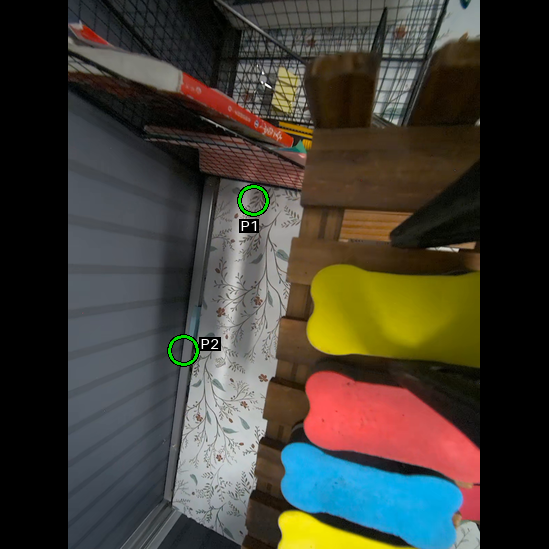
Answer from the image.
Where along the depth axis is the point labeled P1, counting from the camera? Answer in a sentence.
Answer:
The z-distance from the camera to the point labeled P1 is 41.8 cm.
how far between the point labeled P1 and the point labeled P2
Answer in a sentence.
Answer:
Going straight from the point labeled P1 to the point labeled P2 covers 32.7 cm.
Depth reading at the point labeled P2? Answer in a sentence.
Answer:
From the lens, the point labeled P2 is about 47.2 cm away.
